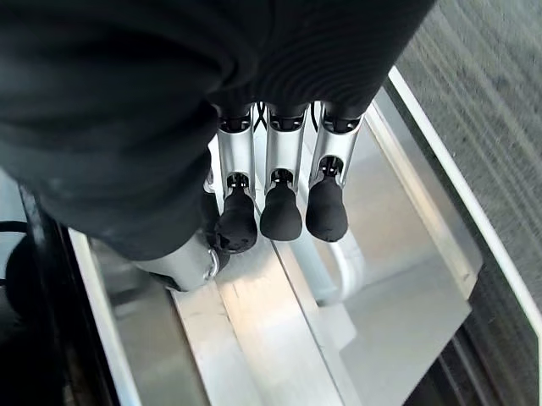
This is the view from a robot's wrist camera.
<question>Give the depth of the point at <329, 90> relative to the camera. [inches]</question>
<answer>2.9 inches</answer>
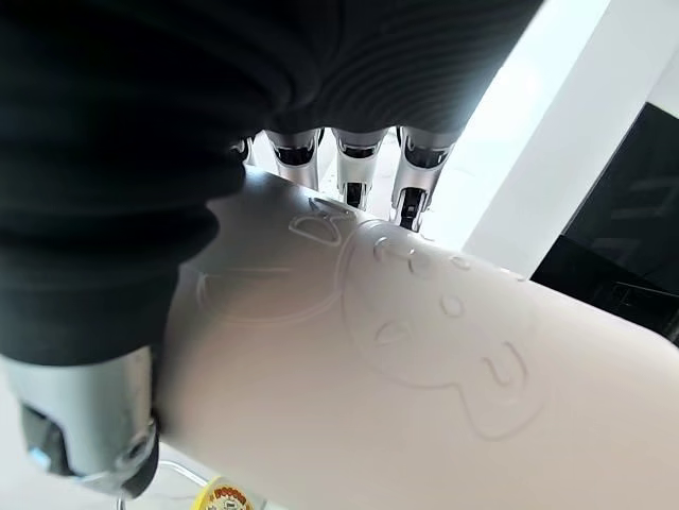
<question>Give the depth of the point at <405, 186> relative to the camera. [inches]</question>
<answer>5.0 inches</answer>
